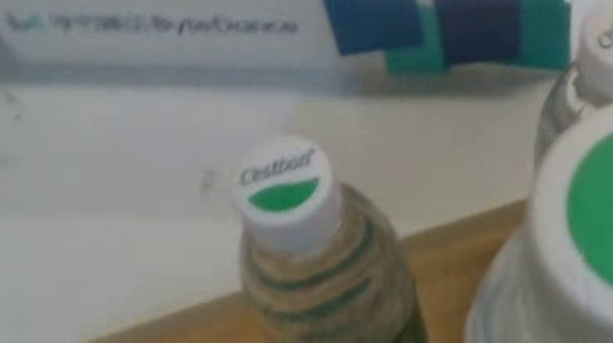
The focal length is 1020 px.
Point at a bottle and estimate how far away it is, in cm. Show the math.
Pixel: (325, 274)
Endpoints: (261, 322), (397, 242)
Apparent span = sqrt((397 - 261)^2 + (322 - 242)^2) = 158 px
Real span: about 5.4 cm
Depth = focal length * real span / apparent span = 1020 * 5.4 / 158 = 34.9 cm
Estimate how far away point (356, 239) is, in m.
0.330
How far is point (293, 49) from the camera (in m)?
0.542
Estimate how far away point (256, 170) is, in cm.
30.8
